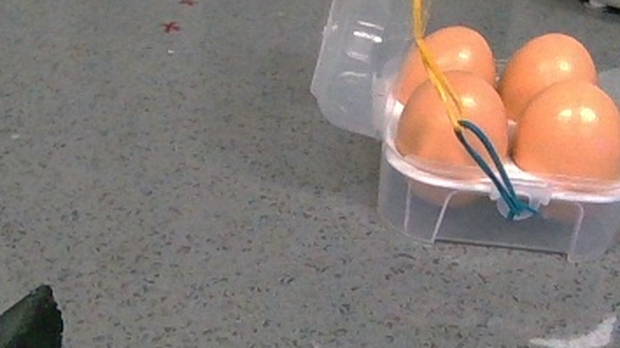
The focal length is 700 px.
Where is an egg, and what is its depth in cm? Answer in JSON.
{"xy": [570, 137], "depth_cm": 24.7}
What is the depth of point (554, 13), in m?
0.50
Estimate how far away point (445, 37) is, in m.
0.29
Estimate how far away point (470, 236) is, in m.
0.27
